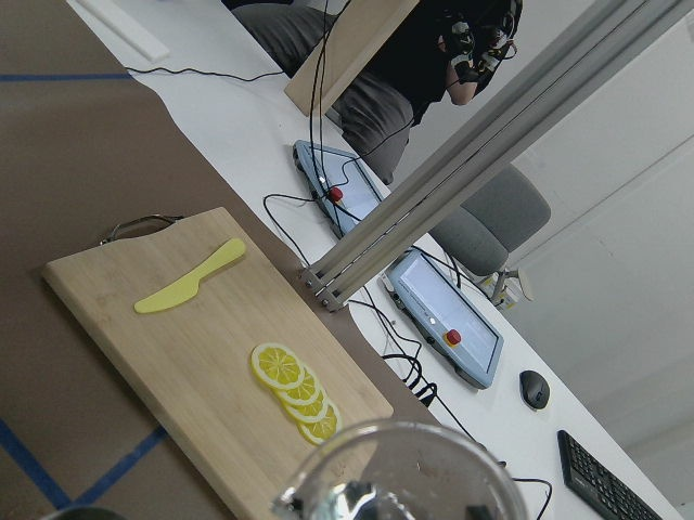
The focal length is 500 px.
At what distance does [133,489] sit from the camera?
378 millimetres

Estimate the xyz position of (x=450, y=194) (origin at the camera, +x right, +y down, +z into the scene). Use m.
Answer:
(0.111, -0.070, 0.545)

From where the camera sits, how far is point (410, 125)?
153.4 cm

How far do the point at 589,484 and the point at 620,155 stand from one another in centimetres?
161.6

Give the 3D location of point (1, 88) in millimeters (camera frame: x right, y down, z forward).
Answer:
(-367, -180, 528)

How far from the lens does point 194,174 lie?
651mm

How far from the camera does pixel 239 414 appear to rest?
0.458 metres

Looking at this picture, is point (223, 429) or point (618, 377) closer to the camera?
point (223, 429)

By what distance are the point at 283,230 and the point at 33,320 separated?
521 millimetres

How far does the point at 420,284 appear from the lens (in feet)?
3.472

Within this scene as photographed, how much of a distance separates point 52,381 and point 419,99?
1415 mm

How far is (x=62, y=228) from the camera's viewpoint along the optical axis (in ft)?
1.556

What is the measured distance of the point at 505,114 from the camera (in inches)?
19.60

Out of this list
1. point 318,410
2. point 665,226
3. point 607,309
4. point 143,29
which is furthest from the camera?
point 607,309

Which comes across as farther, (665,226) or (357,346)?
(665,226)

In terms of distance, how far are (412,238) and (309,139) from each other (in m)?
0.689

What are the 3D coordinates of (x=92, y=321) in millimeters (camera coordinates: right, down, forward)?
(-214, 53, 419)

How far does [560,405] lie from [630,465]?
28.6 centimetres

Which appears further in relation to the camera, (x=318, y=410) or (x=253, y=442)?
(x=318, y=410)

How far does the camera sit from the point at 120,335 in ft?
1.403

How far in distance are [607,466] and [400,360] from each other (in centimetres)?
69.8

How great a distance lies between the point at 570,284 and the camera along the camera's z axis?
8.067ft

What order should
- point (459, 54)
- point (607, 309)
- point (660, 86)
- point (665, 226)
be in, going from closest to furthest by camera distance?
point (459, 54) < point (660, 86) < point (665, 226) < point (607, 309)
